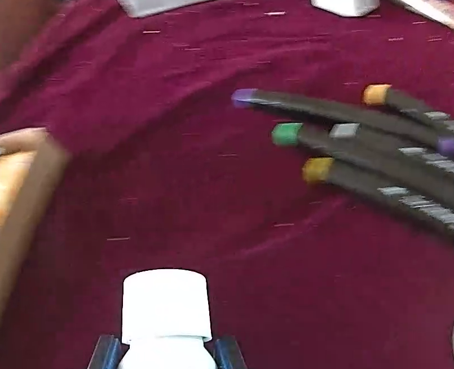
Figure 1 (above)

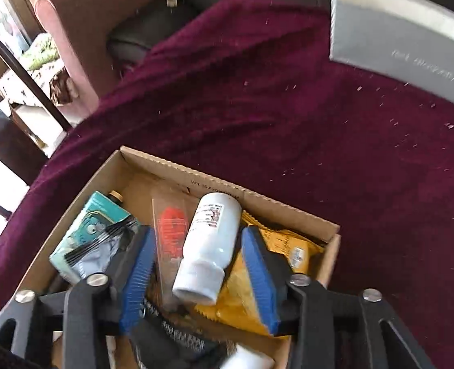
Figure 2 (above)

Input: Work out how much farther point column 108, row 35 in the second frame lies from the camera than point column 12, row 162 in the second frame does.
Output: Roughly 18.2 inches farther from the camera.
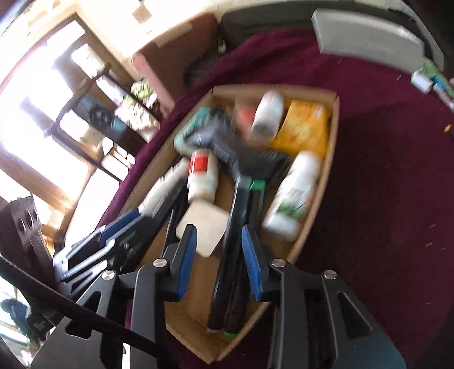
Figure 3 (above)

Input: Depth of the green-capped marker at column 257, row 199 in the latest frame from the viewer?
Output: Somewhere near 5.6 inches.
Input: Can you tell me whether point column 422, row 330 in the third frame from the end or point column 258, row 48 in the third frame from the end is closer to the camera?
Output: Going with point column 422, row 330 in the third frame from the end.
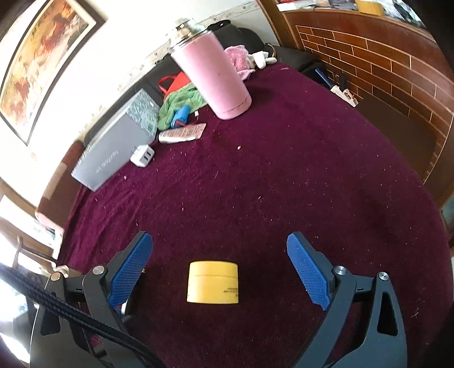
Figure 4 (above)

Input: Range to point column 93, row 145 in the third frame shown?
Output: Looks like 91.7 inches.
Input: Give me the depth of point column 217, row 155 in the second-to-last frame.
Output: Its depth is about 7.3 inches.
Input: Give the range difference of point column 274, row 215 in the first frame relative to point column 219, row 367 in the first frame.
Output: Point column 274, row 215 in the first frame sits 3.9 inches further back.
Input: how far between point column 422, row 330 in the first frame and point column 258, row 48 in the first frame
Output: 9.8 inches
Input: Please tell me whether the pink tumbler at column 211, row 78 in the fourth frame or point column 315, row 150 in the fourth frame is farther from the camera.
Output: The pink tumbler at column 211, row 78 in the fourth frame.
